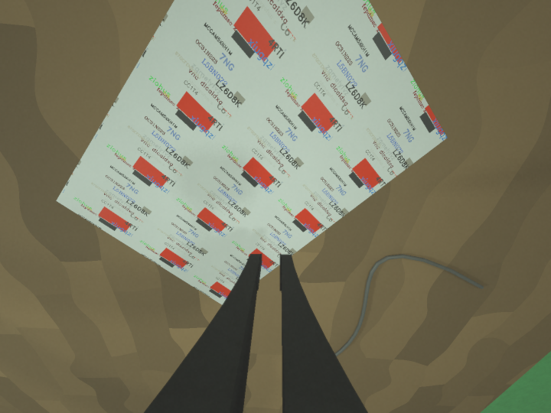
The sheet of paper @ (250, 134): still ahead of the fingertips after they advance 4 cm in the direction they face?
yes
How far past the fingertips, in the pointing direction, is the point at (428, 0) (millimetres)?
68 mm
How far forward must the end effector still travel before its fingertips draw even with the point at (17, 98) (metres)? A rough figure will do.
0.06 m
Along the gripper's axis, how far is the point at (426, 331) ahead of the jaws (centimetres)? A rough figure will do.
9 cm
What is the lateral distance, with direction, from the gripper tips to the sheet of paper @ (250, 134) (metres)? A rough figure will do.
0.02 m to the left
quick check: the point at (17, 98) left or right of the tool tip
left
